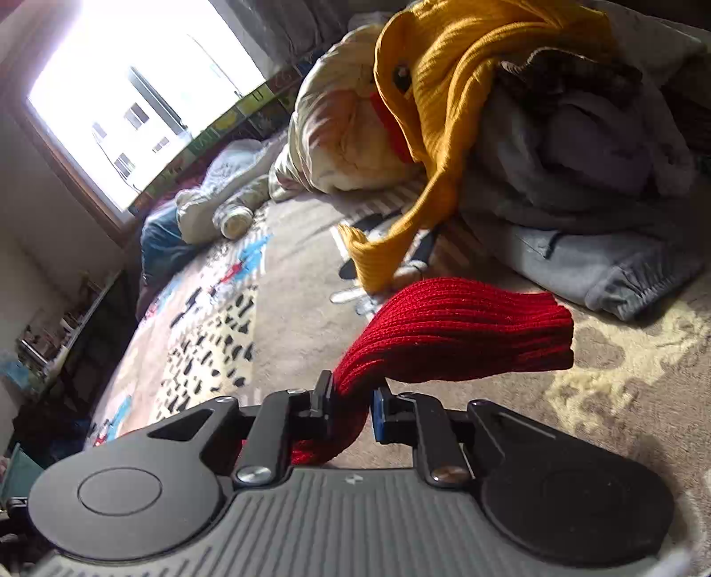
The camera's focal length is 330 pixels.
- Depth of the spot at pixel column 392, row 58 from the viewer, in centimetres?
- Around 34.3 centimetres.
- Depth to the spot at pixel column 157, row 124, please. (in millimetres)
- I'd estimate 1430 millimetres.
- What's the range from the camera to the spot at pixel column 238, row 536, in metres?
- 0.040 metres, roughly.
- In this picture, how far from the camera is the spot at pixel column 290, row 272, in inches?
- Maybe 22.9 inches.
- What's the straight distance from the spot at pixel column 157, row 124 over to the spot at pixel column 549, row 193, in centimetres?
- I'd say 196.5 centimetres.
